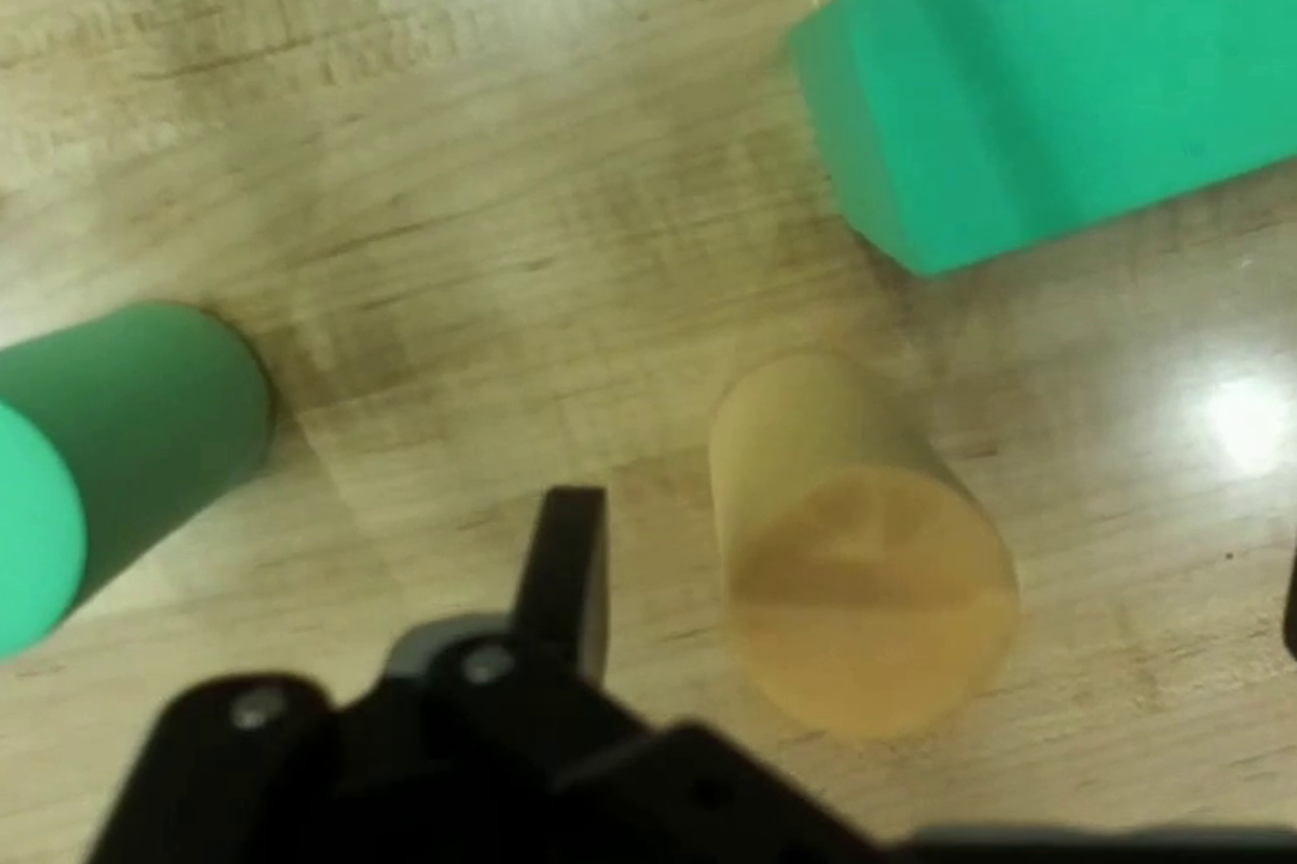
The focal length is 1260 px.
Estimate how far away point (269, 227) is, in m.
0.229
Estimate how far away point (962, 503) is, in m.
0.159
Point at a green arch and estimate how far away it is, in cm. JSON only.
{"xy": [1270, 26], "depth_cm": 15.0}
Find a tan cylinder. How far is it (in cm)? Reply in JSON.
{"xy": [872, 607], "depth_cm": 16.0}
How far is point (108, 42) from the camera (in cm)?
22.1
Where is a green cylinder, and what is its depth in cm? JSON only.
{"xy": [35, 477], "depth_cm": 16.1}
